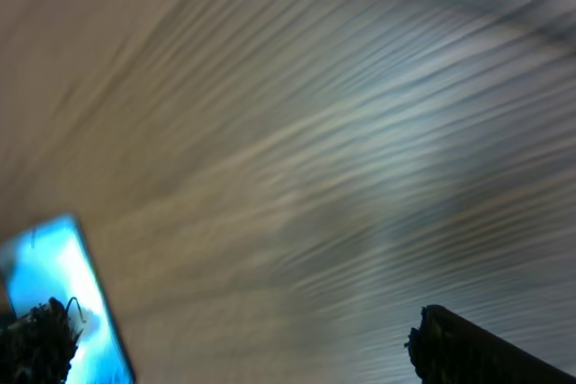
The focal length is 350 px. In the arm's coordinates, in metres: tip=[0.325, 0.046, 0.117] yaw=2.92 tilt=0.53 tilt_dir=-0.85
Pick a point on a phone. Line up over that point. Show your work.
Phone: at (43, 260)
Where the gripper would land: (344, 228)
Error right in the picture ≈ -0.275 m
Error up in the picture ≈ -0.057 m
Picture right, in the arm's axes = (cos(yaw), sin(yaw)) = (cos(2.92), sin(2.92)) = (-0.976, 0.220)
Picture up, in the arm's axes = (-sin(yaw), cos(yaw)) = (-0.220, -0.976)
Move = error right × picture right + error up × picture up = -0.275 × (-0.976, 0.220) + (-0.057) × (-0.220, -0.976) = (0.281, -0.005) m
Target = tip + move = (0.325, 0.046) + (0.281, -0.005) = (0.606, 0.041) m
Length of the move = √(0.281² + (-0.005)²) = 0.281 m
Already lined up (within 0.02 m)? 0.281 ≥ 0.02, so no
